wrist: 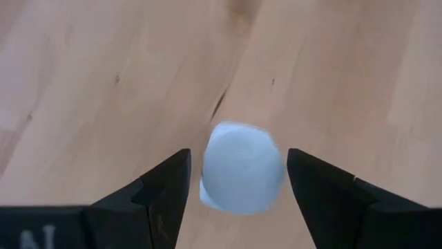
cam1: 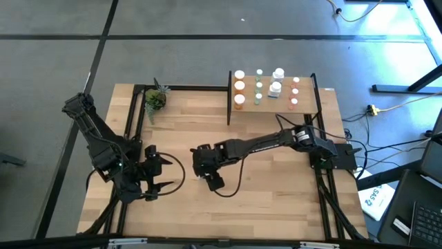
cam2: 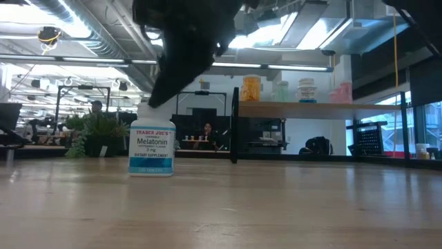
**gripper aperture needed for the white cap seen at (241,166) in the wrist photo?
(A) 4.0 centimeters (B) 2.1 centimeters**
A

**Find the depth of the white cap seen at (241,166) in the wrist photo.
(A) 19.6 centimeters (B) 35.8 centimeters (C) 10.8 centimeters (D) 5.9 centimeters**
C

